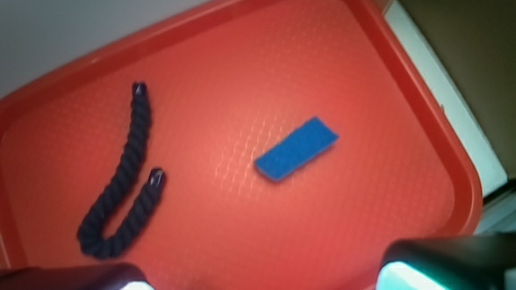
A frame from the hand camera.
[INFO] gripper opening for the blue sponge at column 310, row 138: 28 millimetres.
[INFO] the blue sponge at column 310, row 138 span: 71 millimetres.
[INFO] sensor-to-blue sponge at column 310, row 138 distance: 259 millimetres.
